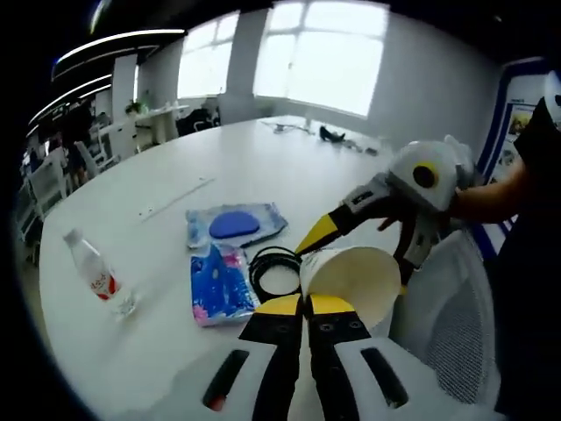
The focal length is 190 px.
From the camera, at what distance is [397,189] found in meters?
0.182

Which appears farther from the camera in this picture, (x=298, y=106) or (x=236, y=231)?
(x=298, y=106)

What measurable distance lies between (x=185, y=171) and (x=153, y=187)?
133 mm

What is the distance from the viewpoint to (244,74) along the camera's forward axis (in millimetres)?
2178

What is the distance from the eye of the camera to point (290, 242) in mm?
383

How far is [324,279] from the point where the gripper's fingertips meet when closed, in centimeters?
2.3

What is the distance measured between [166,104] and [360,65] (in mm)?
3180

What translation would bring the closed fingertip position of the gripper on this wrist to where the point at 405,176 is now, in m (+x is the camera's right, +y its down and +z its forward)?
(0.106, -0.088, 0.033)

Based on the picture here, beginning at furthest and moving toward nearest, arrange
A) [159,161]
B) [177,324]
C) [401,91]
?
[401,91]
[159,161]
[177,324]

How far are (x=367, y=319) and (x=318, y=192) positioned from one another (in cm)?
47.3

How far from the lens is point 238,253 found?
0.326 metres

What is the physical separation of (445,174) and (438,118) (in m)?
2.339

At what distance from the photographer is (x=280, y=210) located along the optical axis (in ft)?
1.521

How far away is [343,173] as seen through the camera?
0.727m

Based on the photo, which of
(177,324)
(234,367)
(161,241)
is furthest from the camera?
(161,241)

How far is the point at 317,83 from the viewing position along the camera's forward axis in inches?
78.30

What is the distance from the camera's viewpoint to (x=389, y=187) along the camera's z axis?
7.34 inches

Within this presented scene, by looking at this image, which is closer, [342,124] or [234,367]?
[234,367]

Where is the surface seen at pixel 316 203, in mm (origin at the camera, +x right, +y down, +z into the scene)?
(49, -32, 513)

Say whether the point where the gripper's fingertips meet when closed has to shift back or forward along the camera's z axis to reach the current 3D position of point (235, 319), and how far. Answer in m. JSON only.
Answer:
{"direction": "forward", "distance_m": 0.089}

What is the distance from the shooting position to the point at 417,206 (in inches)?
6.89

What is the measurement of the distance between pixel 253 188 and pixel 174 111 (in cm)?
299.7

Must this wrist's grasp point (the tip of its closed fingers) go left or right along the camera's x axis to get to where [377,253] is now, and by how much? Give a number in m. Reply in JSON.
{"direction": "right", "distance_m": 0.055}

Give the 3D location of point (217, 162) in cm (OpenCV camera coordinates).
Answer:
(-30.5, -19.7, 63.2)

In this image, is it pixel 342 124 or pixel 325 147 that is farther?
pixel 342 124

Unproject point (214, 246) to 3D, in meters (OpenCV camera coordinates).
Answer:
(-0.138, 0.050, 0.279)

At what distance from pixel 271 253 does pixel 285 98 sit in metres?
2.570
